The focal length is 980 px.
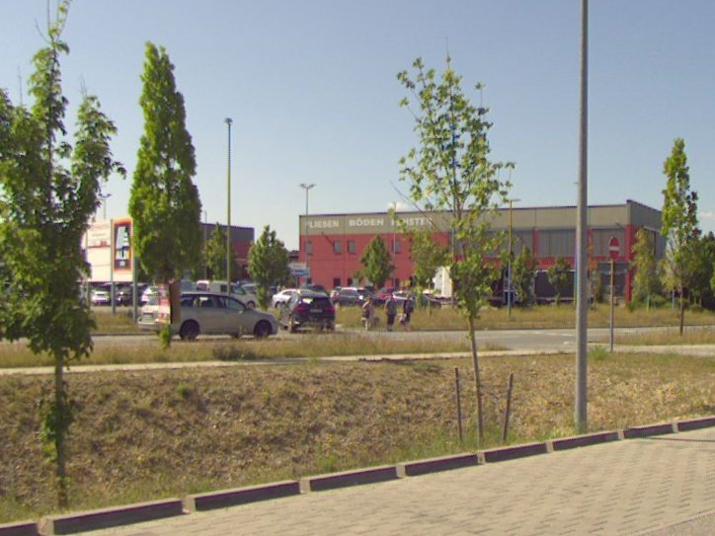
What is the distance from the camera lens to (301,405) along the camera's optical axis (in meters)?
17.0

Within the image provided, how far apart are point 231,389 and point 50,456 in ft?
18.4

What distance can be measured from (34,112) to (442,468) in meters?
6.20

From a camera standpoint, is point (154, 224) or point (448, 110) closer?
point (448, 110)

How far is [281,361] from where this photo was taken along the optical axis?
802 inches

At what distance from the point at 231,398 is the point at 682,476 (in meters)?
9.32

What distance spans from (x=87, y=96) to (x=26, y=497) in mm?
5317

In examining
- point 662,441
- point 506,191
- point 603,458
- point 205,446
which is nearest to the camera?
point 603,458

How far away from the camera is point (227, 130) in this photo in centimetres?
5458

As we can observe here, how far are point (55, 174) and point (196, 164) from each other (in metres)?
11.5

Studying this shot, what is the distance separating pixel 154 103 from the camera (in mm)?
22071

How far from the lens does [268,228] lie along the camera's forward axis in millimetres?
55575

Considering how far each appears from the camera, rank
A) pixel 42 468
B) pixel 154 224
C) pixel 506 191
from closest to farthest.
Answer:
1. pixel 42 468
2. pixel 506 191
3. pixel 154 224

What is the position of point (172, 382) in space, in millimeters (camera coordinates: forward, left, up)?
(16216, 3080, -1840)

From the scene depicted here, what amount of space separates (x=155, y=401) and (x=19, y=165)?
584 cm

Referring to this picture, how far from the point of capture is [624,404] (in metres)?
17.8

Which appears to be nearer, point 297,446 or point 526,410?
point 297,446

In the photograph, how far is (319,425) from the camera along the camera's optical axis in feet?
54.7

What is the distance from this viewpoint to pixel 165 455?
14.6 m

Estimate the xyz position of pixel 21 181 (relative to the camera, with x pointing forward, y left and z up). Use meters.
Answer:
(10.57, 3.61, 0.90)

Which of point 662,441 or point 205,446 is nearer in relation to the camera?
point 662,441

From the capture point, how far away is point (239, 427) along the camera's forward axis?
51.9 feet

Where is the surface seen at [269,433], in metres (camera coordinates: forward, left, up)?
(15.89, 1.45, -2.61)
